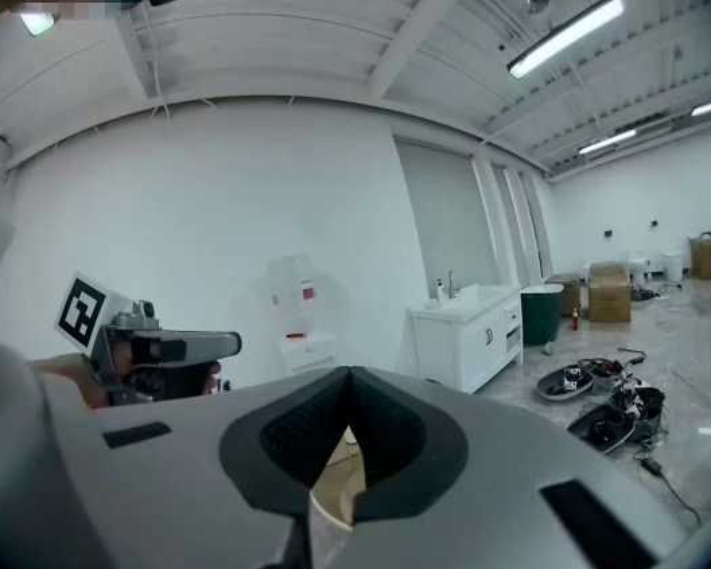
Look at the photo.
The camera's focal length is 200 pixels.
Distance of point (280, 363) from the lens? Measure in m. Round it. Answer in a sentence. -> Point (280, 363) sits 1.3 m from the camera.
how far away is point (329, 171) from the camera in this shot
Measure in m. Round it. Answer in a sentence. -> The depth at point (329, 171) is 1.4 m.
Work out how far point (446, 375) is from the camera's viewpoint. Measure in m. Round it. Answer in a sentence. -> The depth at point (446, 375) is 1.4 m.
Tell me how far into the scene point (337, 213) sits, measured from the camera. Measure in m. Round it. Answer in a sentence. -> Point (337, 213) sits 1.5 m from the camera.
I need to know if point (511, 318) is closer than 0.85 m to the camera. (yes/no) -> no
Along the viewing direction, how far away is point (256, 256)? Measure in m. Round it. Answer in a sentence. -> The estimated depth of point (256, 256) from the camera is 1.2 m.
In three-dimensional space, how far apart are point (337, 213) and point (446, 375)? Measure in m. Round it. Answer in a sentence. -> The distance separating point (337, 213) and point (446, 375) is roughly 1.5 m.
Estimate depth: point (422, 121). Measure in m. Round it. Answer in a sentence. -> Measured from the camera, point (422, 121) is 1.9 m away.
